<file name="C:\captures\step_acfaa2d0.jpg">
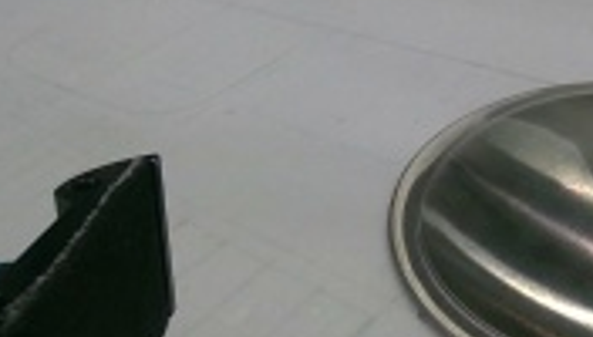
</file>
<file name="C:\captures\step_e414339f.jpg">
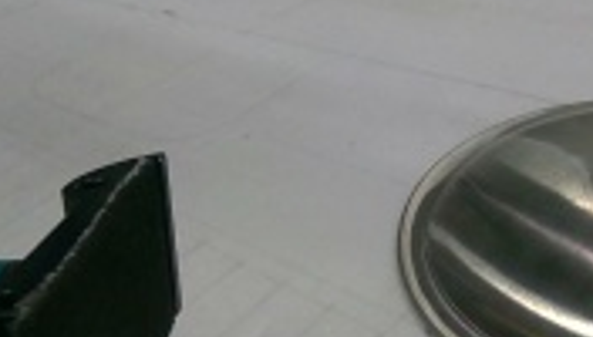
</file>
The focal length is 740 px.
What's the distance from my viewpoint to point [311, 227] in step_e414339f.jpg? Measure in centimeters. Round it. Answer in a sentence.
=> Seen from the camera, point [311, 227] in step_e414339f.jpg lies at a depth of 25 cm.
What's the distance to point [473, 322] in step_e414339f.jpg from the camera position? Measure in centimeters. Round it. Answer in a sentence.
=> Point [473, 322] in step_e414339f.jpg sits 19 cm from the camera.
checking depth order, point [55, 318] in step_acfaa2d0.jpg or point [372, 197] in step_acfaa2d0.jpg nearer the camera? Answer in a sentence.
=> For point [55, 318] in step_acfaa2d0.jpg versus point [372, 197] in step_acfaa2d0.jpg, closer to the camera is point [55, 318] in step_acfaa2d0.jpg.
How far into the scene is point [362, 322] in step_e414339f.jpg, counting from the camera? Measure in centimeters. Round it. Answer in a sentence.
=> The range from the camera to point [362, 322] in step_e414339f.jpg is 20 cm.
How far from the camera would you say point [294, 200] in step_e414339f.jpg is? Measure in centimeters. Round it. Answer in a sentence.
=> Point [294, 200] in step_e414339f.jpg appears at a camera distance of 26 cm.
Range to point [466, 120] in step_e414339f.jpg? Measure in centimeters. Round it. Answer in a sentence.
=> Looking through the camera, point [466, 120] in step_e414339f.jpg is about 28 cm away.
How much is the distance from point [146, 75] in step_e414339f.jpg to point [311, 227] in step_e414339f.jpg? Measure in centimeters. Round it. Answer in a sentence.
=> Taking depth into account, point [146, 75] in step_e414339f.jpg and point [311, 227] in step_e414339f.jpg are 17 cm apart.
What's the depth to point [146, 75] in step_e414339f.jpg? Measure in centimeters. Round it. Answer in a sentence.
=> The photo places point [146, 75] in step_e414339f.jpg at a depth of 38 cm.
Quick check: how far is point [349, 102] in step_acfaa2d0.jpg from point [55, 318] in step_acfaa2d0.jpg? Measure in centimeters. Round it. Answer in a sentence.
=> Measured in 3D, the distance from point [349, 102] in step_acfaa2d0.jpg to point [55, 318] in step_acfaa2d0.jpg is 22 cm.
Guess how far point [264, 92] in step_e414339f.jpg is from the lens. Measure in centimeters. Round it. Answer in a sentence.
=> Relative to the camera, point [264, 92] in step_e414339f.jpg sits at a depth of 34 cm.
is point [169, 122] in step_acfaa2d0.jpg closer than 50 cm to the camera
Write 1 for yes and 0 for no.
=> 1
